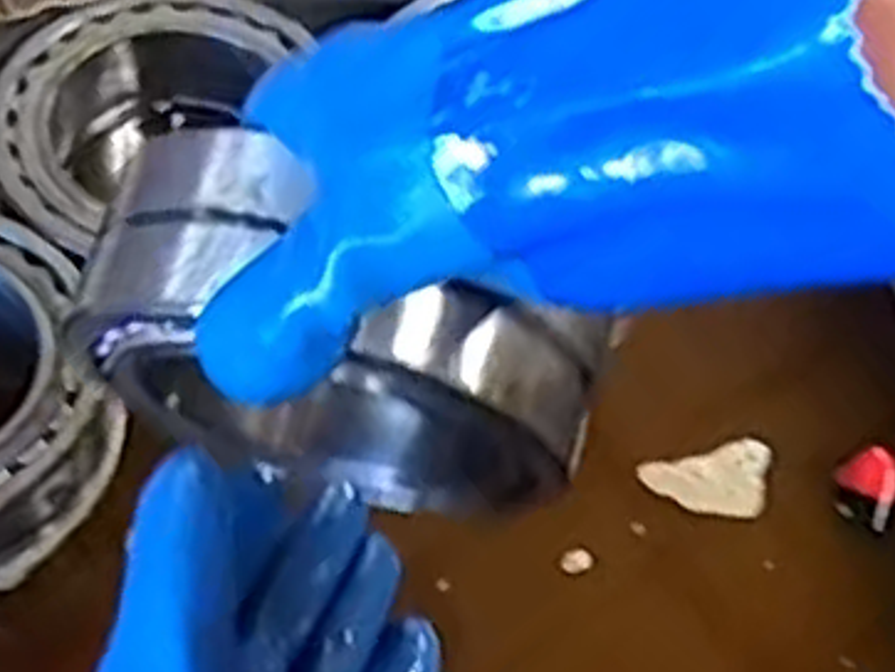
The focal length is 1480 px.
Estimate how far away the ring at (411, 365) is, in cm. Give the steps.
Opposite edges: (102, 229), (577, 464)
Physical size ≈ 16.8 cm
Size in pixels = √((577 - 102)² + (464 - 229)²) = 530 px
Distance = focal length · physical size / size in pixels = 1480 · 16.8 / 530 = 46.9 cm
